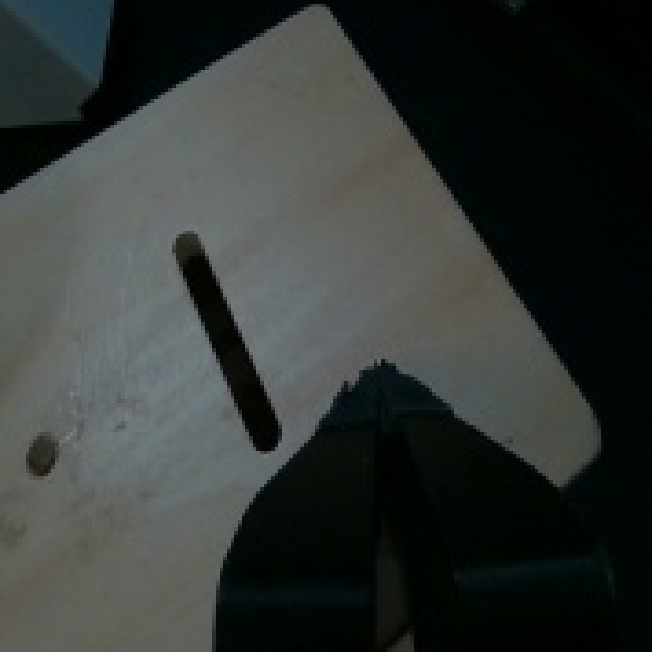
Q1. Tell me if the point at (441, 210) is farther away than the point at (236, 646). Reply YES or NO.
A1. YES.

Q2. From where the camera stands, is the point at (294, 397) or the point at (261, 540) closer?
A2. point at (261, 540)

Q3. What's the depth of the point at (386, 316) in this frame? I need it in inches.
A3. 5.9

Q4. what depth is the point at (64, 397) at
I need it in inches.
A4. 6.0

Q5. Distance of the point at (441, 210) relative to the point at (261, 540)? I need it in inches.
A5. 4.0

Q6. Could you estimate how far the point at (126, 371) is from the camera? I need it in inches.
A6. 6.0

